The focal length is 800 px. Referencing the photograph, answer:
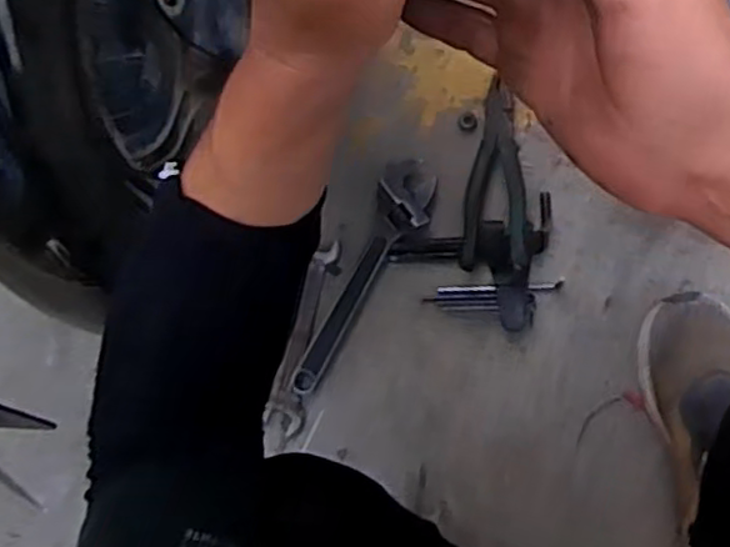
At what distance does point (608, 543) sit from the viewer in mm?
738

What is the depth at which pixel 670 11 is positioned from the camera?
8.35 inches

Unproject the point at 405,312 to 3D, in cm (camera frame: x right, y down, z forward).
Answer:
(4.0, 3.7, 76.0)

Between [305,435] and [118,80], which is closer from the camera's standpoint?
[118,80]

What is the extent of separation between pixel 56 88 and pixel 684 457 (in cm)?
55.2

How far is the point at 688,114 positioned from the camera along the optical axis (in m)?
0.226

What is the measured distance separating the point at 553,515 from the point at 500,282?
22.0 cm

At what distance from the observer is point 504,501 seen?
0.753 m

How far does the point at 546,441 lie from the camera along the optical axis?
0.748 m

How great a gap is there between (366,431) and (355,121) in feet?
0.953

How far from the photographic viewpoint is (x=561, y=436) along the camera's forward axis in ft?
2.444

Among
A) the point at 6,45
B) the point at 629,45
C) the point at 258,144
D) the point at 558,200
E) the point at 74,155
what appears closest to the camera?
the point at 629,45

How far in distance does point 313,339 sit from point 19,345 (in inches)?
11.06

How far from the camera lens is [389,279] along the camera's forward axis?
758 mm

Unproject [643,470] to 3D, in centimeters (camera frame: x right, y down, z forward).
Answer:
(25.7, 18.1, 73.2)

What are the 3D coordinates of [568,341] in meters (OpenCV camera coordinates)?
(0.190, 0.063, 0.740)

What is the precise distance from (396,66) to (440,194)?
129 mm

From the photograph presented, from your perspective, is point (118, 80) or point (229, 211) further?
point (118, 80)

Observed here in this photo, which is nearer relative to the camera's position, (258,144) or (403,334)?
(258,144)

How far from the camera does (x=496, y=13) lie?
0.291 metres

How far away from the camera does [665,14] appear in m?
0.212

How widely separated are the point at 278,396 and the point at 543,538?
27.8 cm

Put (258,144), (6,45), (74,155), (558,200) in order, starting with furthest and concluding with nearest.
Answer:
(558,200), (74,155), (6,45), (258,144)
